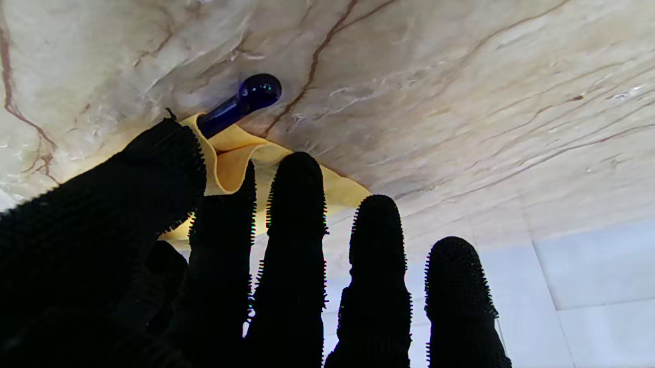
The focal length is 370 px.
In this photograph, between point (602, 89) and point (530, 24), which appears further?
point (602, 89)

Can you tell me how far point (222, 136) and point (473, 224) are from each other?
0.216 m

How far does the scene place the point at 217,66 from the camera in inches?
3.24

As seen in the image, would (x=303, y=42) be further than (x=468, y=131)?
No

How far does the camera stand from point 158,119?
97mm

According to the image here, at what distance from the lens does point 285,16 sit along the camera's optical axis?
0.238ft

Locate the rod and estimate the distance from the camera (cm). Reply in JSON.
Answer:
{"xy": [248, 99], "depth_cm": 9.2}

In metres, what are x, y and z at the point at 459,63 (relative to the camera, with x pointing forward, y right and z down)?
(0.096, 0.032, -0.030)

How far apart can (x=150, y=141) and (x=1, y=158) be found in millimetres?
63

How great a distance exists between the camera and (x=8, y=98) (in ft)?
0.261

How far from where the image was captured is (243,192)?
125 mm

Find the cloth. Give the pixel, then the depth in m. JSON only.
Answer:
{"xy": [236, 161], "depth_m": 0.116}

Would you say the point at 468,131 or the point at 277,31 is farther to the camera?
the point at 468,131

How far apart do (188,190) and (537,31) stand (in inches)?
3.47

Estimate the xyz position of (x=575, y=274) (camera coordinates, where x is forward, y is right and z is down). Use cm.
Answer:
(35.2, 21.7, 8.1)

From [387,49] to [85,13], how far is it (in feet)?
0.208

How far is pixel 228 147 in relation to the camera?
4.49 inches

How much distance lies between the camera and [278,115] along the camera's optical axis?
0.105 meters

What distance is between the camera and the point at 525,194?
21.4 centimetres
